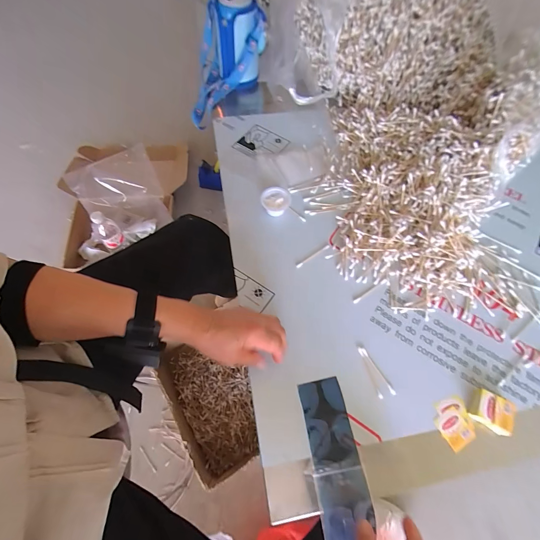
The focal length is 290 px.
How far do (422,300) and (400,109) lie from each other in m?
0.38

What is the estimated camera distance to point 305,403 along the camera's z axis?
1.330 ft

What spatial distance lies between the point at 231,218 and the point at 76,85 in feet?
3.56

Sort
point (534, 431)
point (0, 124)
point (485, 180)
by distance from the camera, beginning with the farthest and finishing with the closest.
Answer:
point (0, 124) → point (485, 180) → point (534, 431)

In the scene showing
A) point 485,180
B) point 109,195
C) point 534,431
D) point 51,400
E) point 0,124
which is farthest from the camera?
point 0,124

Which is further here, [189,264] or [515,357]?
[189,264]

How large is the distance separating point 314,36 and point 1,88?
1.20 meters

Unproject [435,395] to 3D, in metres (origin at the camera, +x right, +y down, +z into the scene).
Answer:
(0.237, 0.180, 0.416)

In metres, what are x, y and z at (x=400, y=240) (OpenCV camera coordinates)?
(0.221, -0.049, 0.493)

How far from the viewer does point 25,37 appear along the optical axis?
3.471ft

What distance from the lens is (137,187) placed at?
999mm

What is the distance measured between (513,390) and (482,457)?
10.9 cm

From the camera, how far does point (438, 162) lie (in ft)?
1.63

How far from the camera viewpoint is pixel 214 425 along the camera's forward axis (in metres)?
0.73

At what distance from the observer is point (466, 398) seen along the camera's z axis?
41.2 centimetres

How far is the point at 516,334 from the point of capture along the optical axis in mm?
455

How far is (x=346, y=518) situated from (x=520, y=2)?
0.83 m

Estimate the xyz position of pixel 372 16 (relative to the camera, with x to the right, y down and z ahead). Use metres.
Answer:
(0.199, -0.494, 0.564)

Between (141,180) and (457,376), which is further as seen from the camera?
(141,180)

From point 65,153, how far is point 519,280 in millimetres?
1471

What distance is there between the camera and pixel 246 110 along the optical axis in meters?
0.70

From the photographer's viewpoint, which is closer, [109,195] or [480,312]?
[480,312]

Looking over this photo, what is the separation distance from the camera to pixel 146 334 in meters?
0.32
